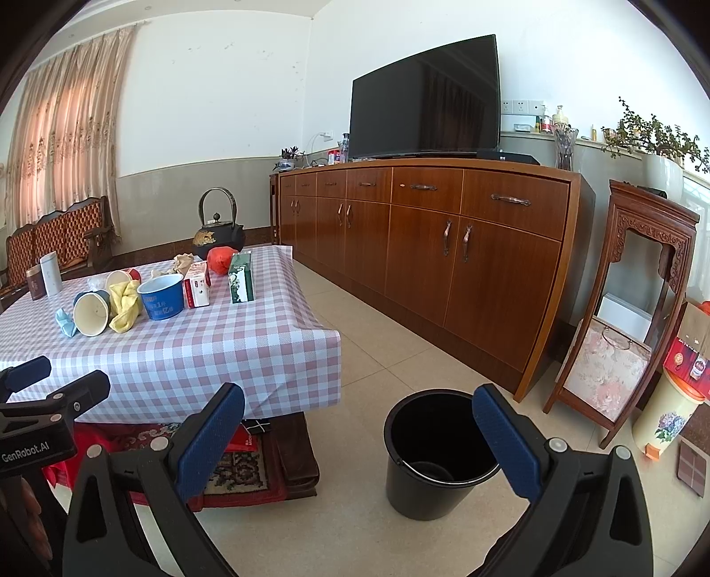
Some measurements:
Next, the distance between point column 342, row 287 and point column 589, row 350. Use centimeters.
Best guess: 136.0 cm.
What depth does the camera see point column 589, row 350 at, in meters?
Around 0.603 m.
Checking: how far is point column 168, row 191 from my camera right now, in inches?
Roughly 80.5 in from the viewpoint.
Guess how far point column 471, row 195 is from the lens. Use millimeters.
Point column 471, row 195 sits about 807 mm away.
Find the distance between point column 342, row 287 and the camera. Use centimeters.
Somewhere near 166.9 cm.
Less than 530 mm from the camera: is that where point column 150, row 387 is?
Yep
